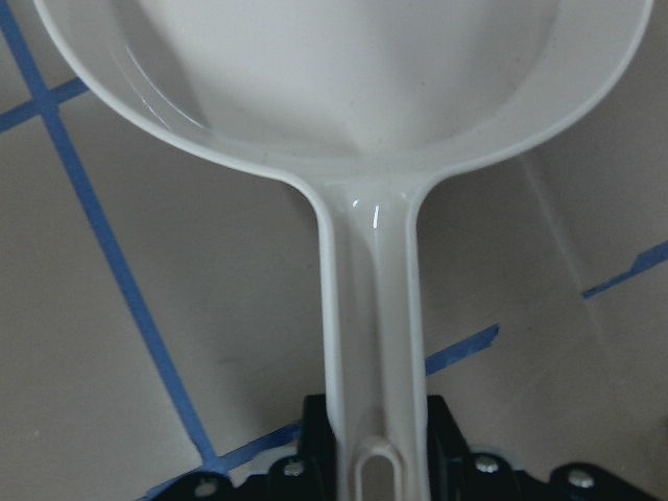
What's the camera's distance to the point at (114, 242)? It's 28.3 centimeters away.
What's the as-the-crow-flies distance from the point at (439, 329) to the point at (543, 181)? That's roughly 10.6 centimeters.
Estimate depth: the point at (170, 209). I'd estimate 28.4 centimeters.
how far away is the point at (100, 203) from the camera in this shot The depth is 28.3 centimeters.
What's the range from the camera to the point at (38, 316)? 28.4 centimeters or so.
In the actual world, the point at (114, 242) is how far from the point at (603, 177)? Roughly 29.0 centimeters in a straight line.
